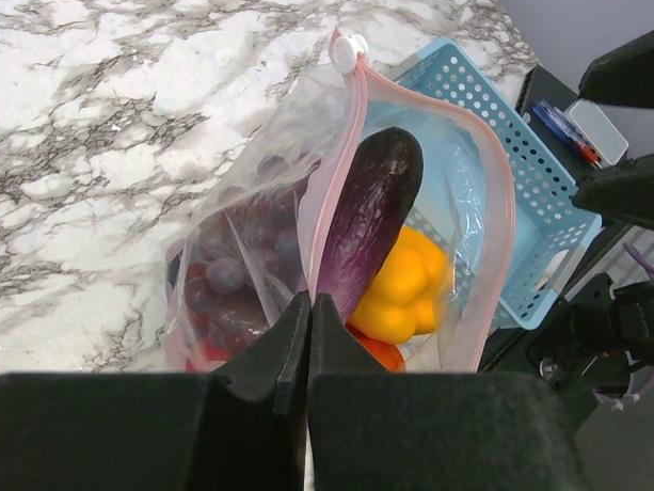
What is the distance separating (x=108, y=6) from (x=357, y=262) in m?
0.43

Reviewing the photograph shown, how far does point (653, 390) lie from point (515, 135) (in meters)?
0.40

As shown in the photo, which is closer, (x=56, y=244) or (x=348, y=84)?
(x=348, y=84)

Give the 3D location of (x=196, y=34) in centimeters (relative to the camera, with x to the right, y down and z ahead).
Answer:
(-14.8, -23.9, 47.5)

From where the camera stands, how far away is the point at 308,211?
0.522ft

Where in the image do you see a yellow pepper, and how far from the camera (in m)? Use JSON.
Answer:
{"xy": [410, 297], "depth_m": 0.238}

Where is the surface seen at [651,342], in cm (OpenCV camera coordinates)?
(33.8, 10.1, 42.4)

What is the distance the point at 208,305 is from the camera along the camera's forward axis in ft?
0.75

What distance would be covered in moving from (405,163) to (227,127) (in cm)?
28.7

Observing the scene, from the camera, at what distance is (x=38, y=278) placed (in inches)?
13.93

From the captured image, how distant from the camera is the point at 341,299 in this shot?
0.706ft

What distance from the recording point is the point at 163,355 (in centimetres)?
36.9

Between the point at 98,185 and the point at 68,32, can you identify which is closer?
the point at 98,185

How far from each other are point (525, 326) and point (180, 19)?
498mm

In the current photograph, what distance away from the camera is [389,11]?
1.952 feet

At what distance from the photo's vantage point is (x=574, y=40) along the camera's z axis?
2.160 feet

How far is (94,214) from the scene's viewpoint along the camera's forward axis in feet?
1.26

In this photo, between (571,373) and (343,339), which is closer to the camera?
(343,339)

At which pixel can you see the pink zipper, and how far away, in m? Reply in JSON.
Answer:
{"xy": [349, 147], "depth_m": 0.157}
